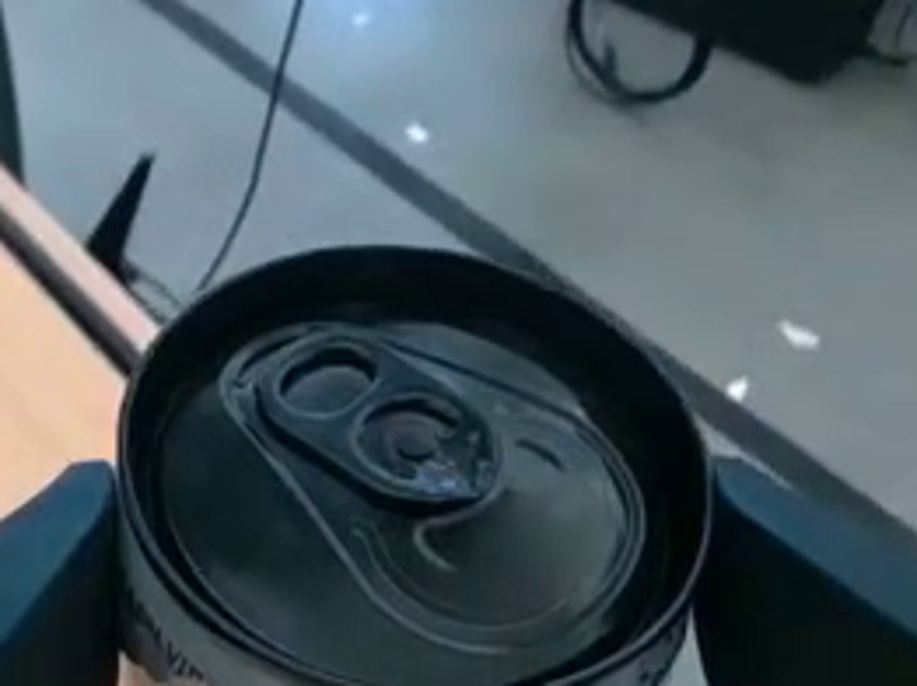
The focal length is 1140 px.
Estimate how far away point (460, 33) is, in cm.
229.7
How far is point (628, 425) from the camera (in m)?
0.11
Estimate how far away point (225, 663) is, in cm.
8.7
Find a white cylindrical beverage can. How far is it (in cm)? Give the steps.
Location: (418, 467)
Edges: (127, 591), (691, 591)
Size in the image = 691 - 127 = 564 px
Actual size ≈ 4.6 cm
Depth = focal length · actual size / size in the image = 1140 · 4.6 / 564 = 9.3 cm
